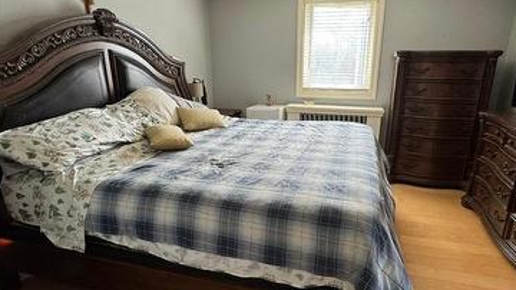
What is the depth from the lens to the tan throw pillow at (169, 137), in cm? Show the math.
Edge pixels: (147, 139), (191, 139)
Real span across the line of sight ≈ 30.4 cm
Apparent span = 191 - 147 = 44 px
Focal length ≈ 300 px
Depth = focal length × real span / apparent span = 300 × 30.4 / 44 = 207.3 cm
